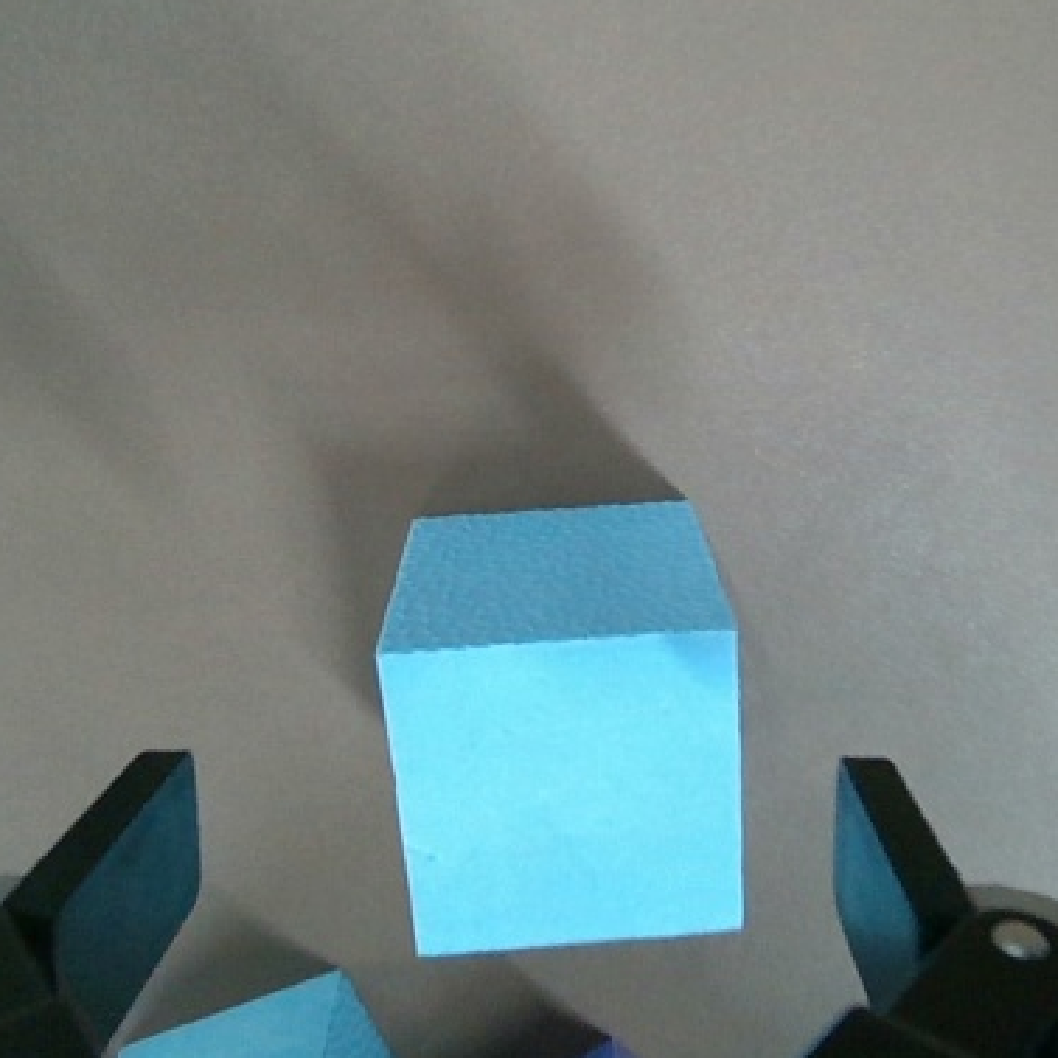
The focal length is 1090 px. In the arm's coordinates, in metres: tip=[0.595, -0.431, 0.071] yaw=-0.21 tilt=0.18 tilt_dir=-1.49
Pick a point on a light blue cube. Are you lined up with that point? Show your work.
Light blue cube: pixel (562, 764)
Going straight down, the gripper lands at: (516, 750)
Error right in the image ~ 0.008 m
Error up in the image ~ -0.003 m
Image right, in the arm's axes = (cos(yaw), sin(yaw)) = (cos(-0.21), sin(-0.21)) = (0.978, -0.208)
Image up, in the arm's axes = (-sin(yaw), cos(yaw)) = (0.208, 0.978)
Move = error right * image right + error up * image up = 0.008 * (0.978, -0.208) + (-0.003) * (0.208, 0.978) = (0.007, -0.005) m
New position = tip + move = (0.595, -0.431) + (0.007, -0.005) = (0.602, -0.436) m
Distance to move = sqrt(0.007**2 + (-0.005)**2) = 0.009 m
Lined up (within 0.02 m)? 0.009 < 0.02, so yes
